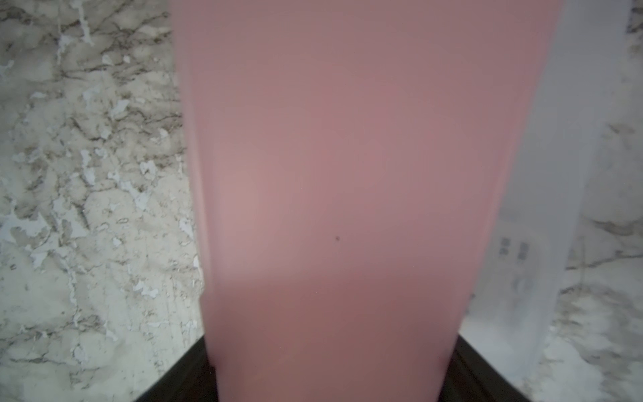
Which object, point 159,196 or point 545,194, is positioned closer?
point 545,194

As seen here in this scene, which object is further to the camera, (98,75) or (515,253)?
(98,75)

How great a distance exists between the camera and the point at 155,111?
0.144 meters

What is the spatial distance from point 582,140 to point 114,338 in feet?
1.049

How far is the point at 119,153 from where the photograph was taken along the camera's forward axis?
0.148m

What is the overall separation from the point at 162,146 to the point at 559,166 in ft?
0.775

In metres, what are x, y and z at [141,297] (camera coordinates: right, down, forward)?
(-0.127, 0.064, 0.157)

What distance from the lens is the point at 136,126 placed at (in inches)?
5.73

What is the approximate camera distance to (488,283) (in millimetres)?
119

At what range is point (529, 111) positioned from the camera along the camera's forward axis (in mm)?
121

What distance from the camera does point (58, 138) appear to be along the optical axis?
0.494 feet

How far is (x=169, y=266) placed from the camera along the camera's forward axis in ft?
0.502

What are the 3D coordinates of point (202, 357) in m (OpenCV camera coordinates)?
(-0.039, 0.047, 0.072)

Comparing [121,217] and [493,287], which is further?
[121,217]

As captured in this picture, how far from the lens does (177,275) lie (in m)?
0.153

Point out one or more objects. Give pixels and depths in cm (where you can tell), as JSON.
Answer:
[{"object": "long frosted-pink plastic pencil case", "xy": [347, 156]}, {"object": "marble tabletop", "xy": [87, 174], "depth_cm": 15.1}]

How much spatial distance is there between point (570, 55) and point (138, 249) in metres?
0.278

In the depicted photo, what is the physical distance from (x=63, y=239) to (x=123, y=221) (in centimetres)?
4.8
